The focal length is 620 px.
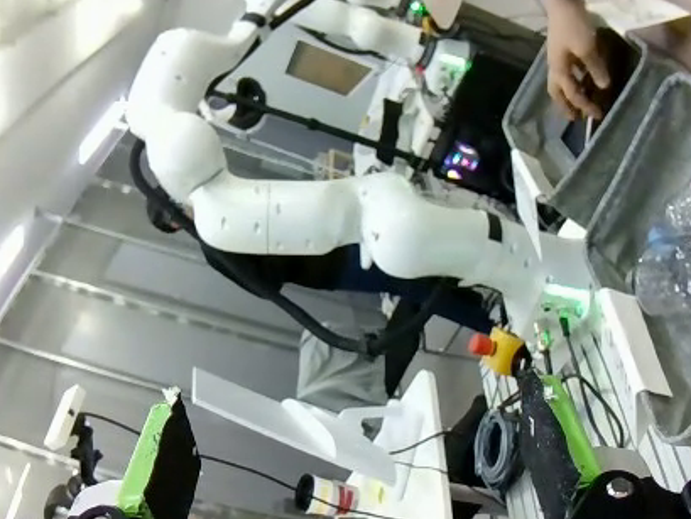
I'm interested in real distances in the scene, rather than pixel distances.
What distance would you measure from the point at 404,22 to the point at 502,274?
986mm

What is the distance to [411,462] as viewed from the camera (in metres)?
1.14

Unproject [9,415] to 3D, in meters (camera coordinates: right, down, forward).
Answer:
(-1.591, 0.739, 2.564)

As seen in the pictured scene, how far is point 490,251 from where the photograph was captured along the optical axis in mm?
832

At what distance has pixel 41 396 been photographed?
270.4cm

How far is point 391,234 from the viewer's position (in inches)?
32.82

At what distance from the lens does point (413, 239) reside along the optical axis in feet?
2.72

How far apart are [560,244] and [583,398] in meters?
0.21

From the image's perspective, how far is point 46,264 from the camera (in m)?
3.33

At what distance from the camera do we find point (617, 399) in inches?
27.43

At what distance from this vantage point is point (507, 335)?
96.9 cm

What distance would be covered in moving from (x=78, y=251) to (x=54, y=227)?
0.21m

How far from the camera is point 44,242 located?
3.35 meters

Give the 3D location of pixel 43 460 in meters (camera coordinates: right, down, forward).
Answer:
(-1.362, 0.911, 2.456)

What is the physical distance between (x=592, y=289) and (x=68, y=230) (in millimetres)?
3476

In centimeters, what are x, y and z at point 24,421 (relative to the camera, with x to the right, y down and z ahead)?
(-150.8, 76.6, 256.7)
